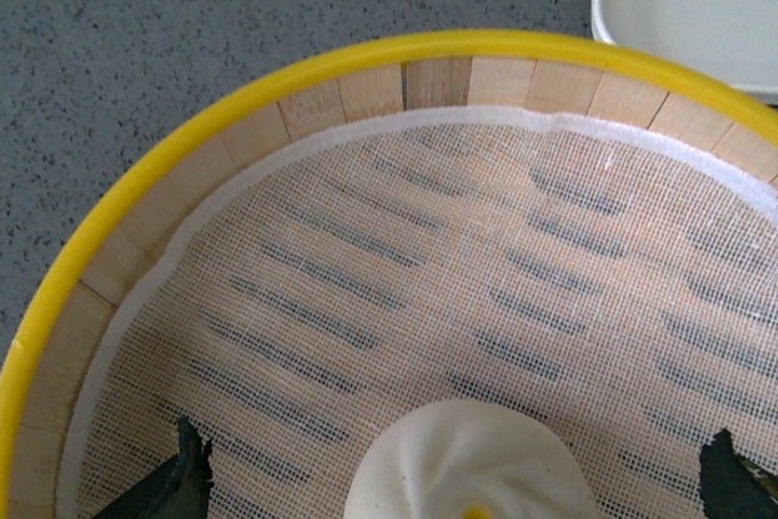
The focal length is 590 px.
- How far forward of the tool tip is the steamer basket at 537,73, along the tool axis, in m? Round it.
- 0.09 m
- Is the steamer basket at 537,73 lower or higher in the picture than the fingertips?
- higher
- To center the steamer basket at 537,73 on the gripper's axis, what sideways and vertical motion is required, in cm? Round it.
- 3 cm right, then 5 cm up
